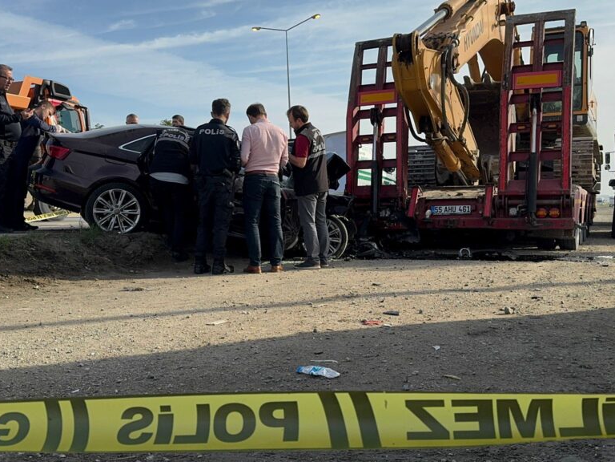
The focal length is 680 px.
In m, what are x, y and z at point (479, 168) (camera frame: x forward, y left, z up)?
(10.98, -2.76, 1.00)

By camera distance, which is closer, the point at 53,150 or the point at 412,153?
the point at 53,150

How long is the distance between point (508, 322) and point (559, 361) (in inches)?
40.5

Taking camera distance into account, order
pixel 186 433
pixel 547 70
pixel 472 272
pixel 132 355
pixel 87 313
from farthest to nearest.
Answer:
pixel 547 70 > pixel 472 272 > pixel 87 313 > pixel 132 355 > pixel 186 433

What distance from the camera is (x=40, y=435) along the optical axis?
225 cm

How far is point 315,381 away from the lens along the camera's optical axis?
11.3ft

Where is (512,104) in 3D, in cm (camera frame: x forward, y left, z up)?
(946, -283, 174)

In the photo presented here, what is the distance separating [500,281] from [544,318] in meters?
1.94

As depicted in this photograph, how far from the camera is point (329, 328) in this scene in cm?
471

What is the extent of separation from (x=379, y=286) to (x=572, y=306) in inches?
72.4

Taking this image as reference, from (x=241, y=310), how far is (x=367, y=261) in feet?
12.7

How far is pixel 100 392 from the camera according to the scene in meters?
3.32

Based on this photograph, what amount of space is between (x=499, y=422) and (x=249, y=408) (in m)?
0.84

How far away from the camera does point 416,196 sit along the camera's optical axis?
984 cm

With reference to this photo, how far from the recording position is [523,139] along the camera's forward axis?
1110 centimetres

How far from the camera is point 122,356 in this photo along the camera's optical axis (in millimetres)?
4046

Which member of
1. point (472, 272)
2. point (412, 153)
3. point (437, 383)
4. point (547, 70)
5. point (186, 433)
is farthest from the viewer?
point (412, 153)

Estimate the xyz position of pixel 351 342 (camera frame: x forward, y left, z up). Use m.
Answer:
(4.30, -0.27, -0.70)

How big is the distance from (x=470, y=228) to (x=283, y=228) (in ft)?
10.5

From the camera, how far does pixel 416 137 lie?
963 centimetres

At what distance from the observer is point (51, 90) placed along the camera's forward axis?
15332 millimetres

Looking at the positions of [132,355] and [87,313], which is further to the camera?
[87,313]

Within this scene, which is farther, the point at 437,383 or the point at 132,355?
the point at 132,355
